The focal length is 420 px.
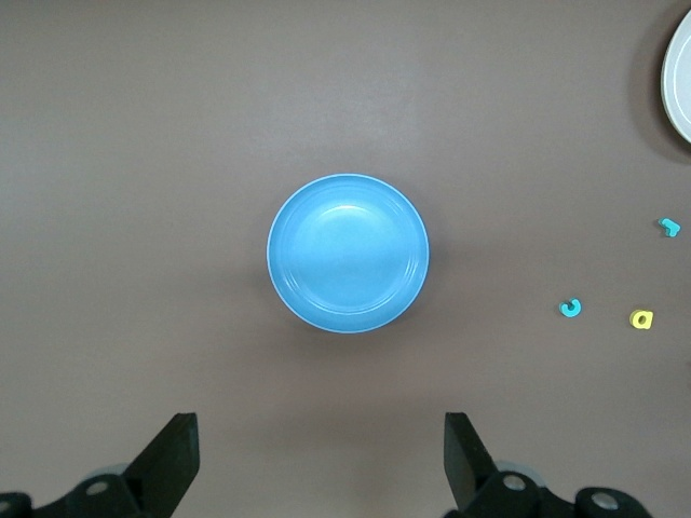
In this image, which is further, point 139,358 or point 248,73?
point 139,358

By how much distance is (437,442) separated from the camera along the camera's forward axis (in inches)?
22.80

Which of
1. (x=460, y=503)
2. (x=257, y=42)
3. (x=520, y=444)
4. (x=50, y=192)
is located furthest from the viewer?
(x=520, y=444)

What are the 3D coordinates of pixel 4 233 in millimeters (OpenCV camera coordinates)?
(-436, -38, 526)

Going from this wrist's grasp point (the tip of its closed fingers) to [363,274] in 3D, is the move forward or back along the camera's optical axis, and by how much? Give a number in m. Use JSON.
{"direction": "forward", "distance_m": 0.363}

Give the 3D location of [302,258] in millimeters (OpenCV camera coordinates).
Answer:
(-57, -7, 524)

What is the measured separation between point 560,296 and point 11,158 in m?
0.71

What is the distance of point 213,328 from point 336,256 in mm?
190

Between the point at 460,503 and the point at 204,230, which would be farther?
the point at 204,230

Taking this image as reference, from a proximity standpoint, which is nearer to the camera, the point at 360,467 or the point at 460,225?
the point at 460,225

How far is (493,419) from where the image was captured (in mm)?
572

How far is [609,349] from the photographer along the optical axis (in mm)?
554

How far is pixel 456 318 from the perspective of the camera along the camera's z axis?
546mm

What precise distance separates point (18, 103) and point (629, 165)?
744 mm

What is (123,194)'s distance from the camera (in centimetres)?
51.7

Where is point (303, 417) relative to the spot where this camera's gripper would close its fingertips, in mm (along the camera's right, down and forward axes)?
(-51, 148, 408)

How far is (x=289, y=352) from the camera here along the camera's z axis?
55.5 cm

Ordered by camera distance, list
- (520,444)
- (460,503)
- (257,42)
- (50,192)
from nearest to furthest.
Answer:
(460,503) → (257,42) → (50,192) → (520,444)

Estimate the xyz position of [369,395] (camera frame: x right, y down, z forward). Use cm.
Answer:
(2.8, 17.9, 56.7)

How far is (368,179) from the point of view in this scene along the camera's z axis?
495 mm

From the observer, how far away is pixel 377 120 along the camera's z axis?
500 millimetres

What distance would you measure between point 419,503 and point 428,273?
0.34 m

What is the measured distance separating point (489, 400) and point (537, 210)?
26.1 cm

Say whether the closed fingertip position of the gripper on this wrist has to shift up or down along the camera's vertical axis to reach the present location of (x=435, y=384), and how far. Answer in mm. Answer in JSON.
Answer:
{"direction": "down", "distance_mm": 101}

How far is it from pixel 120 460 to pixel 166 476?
577mm

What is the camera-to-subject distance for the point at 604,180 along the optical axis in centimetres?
51.3

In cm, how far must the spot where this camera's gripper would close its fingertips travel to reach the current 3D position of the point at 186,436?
5.1
